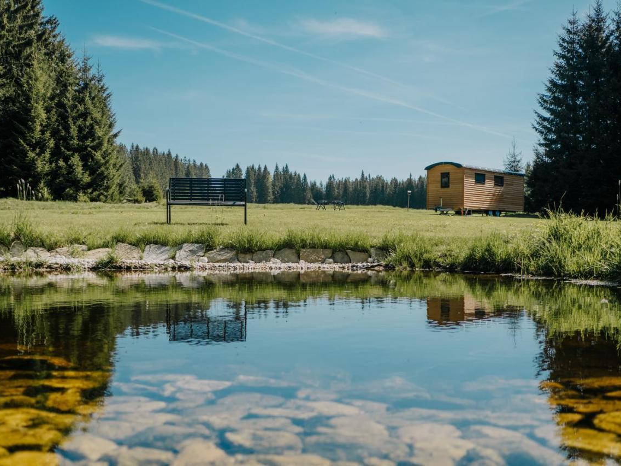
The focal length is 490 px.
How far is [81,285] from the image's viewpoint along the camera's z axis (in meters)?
6.31

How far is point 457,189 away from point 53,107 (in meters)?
20.9

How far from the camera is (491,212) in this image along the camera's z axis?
27.2 metres

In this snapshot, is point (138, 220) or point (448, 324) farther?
point (138, 220)

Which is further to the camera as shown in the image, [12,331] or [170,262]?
[170,262]

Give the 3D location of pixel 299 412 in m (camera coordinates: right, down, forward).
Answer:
(-0.05, 0.87, 2.39)

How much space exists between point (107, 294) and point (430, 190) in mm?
23792

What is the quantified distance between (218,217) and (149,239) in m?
4.07

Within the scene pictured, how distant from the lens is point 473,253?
27.2 feet

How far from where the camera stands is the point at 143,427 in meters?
2.18

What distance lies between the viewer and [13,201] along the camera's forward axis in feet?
53.6

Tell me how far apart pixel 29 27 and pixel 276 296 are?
3102 cm

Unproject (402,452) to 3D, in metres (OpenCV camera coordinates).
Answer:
(0.38, 0.90, 2.01)

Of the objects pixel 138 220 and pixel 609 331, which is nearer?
pixel 609 331

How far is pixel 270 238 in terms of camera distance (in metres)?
8.93

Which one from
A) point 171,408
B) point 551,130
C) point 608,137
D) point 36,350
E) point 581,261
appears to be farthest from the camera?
point 551,130

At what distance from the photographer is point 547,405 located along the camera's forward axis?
249 centimetres

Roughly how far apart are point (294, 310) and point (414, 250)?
13.6 ft

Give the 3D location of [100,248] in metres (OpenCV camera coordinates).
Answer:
(-3.65, 0.28, 8.50)

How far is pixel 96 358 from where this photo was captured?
125 inches

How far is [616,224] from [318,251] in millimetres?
5528

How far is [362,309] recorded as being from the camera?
504 centimetres

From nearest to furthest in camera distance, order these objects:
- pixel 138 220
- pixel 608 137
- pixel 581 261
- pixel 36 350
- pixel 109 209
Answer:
pixel 36 350 < pixel 581 261 < pixel 138 220 < pixel 109 209 < pixel 608 137
